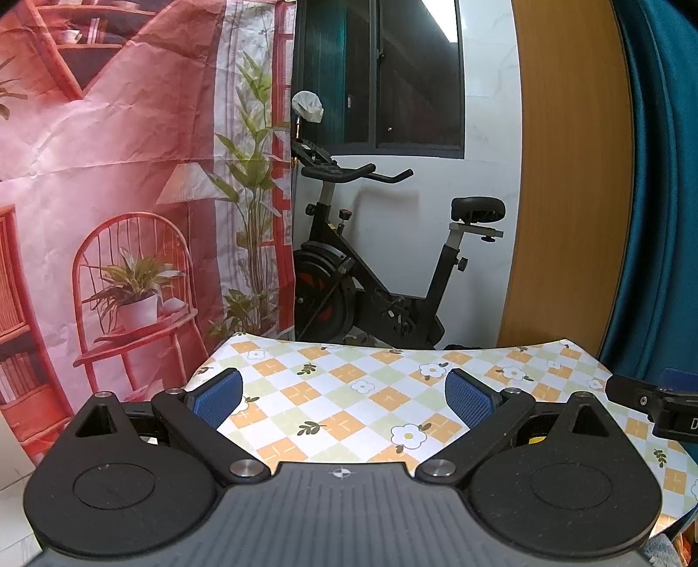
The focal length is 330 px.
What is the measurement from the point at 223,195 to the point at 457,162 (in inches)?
36.70

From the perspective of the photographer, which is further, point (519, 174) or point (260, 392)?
point (519, 174)

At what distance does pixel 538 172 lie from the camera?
63.2 cm

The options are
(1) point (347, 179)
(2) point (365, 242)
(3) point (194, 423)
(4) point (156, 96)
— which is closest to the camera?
(3) point (194, 423)

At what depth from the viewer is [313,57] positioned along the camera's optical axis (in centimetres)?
144.4

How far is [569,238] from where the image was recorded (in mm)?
638

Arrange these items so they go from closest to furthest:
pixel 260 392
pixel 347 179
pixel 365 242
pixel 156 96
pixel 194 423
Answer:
pixel 194 423
pixel 260 392
pixel 156 96
pixel 347 179
pixel 365 242

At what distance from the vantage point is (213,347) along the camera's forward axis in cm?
100.9

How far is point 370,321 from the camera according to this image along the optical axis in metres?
1.358

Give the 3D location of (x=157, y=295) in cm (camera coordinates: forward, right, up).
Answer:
(81.5, -54.1, -0.9)

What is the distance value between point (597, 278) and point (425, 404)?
1.748 feet

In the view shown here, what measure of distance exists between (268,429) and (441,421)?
26.4cm

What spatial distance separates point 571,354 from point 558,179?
414 millimetres

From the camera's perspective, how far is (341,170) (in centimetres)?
110.9

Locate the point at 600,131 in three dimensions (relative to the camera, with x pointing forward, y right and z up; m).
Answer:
(0.512, 0.580, 0.371)

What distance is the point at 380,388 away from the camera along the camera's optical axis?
1.819 feet

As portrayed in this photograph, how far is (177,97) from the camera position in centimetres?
69.9

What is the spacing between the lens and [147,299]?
79.0cm

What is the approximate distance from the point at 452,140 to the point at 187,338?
4.282ft

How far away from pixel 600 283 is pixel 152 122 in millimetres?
1212

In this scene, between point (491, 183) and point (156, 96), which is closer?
point (156, 96)

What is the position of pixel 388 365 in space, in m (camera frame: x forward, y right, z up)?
(0.623, 0.077, -0.141)

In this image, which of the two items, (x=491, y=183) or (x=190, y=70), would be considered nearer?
(x=190, y=70)
